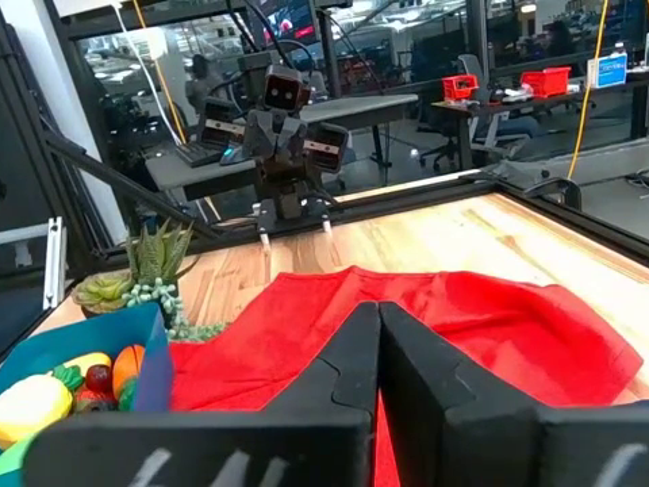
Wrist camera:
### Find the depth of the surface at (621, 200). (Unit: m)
Judging by eye, the surface at (621, 200) is 2.93 metres from the camera.

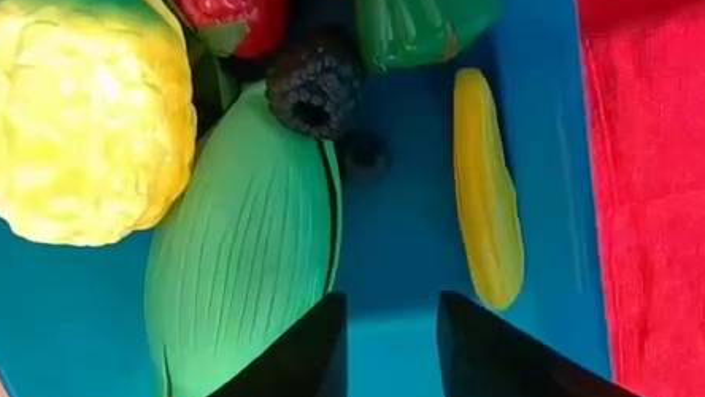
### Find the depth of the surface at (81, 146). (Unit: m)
Judging by eye, the surface at (81, 146) is 0.10 metres from the camera.

